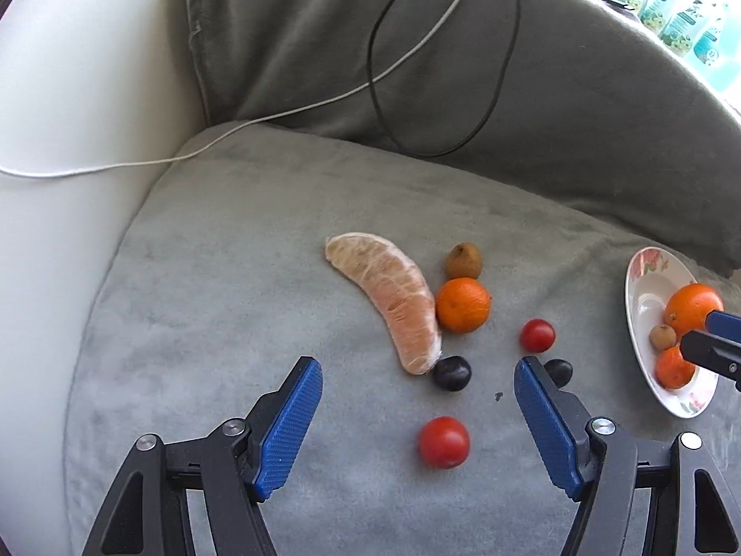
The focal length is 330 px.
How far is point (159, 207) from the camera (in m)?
0.206
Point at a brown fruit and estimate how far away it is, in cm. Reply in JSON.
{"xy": [464, 260], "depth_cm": 22.8}
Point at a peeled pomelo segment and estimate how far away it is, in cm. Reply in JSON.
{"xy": [390, 299], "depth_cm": 21.4}
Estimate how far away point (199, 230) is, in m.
0.208
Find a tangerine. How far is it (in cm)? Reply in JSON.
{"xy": [462, 305], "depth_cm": 20.6}
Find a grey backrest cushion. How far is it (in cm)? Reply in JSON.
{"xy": [425, 54], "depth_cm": 21.6}
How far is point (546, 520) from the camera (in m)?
0.169
